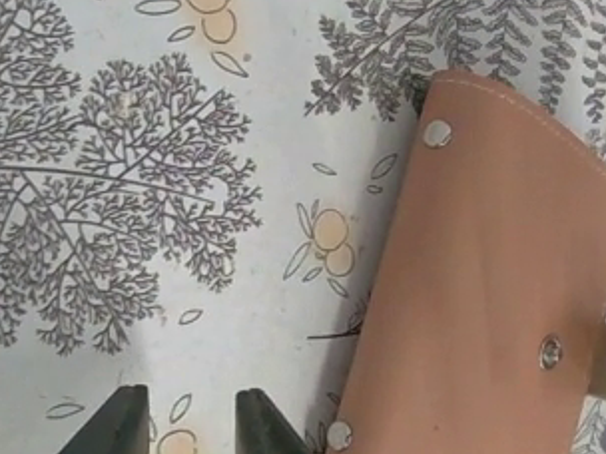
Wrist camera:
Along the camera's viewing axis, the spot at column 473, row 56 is 22.7 cm out.
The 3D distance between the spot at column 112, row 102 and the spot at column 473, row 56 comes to 10.1 cm.
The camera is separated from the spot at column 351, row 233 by 20.5 cm.
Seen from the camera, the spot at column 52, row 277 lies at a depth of 16.0 cm.
